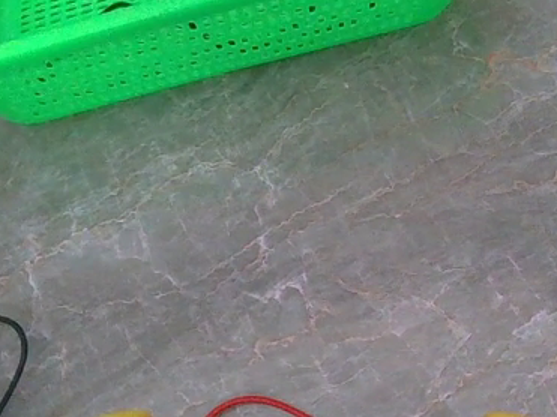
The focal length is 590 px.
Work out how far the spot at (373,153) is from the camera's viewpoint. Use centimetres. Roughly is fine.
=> About 33 centimetres.
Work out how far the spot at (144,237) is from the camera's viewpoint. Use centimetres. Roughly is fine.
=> About 34 centimetres.
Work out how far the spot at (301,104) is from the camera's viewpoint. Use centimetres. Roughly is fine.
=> About 36 centimetres.
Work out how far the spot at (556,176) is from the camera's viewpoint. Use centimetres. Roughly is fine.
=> About 31 centimetres.
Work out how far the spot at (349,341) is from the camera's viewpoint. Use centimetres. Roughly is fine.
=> About 29 centimetres.
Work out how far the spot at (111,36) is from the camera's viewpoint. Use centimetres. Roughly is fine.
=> About 28 centimetres.
